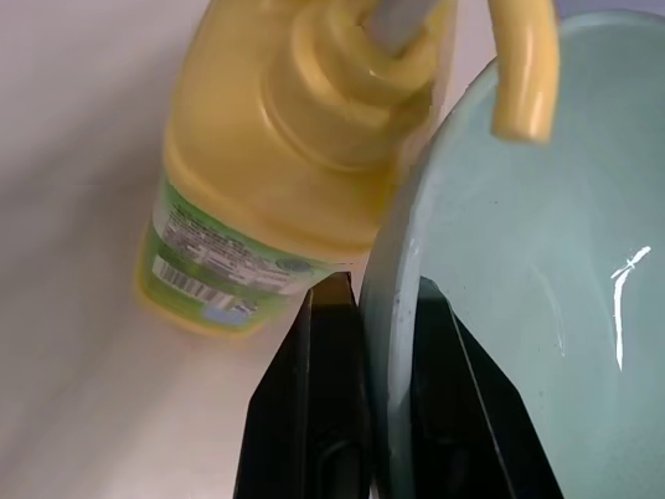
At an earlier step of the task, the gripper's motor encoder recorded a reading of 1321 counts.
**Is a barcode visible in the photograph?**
Yes, a barcode is visible in the photograph.

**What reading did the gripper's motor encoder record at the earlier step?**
The gripper's motor encoder recorded a reading of 1321 counts.

**Give an estimate of the distance between the point at (422, 207) and the mint-green bowl at (573, 282). Tell me briefly.**
Close to 3.6 inches.

**What depth would a depth sensor at the camera report for the point at (370, 404)? Tell me briefly.**
2.7 inches.

**Depth estimate for the mint-green bowl at (573, 282), please. Answer in a sentence.**
It's roughly 5.4 inches from the lens.

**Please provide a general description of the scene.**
A pale green, dish-like object occupies the right side of the view, with its rim positioned between two dark gripper fingers. To the left is a yellow bottle with a pump top and a green label bearing a barcode. The background is a plain, pale surface.

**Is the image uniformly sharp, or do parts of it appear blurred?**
Parts of the image appear blurred, and the fine print on the label is not clearly legible.

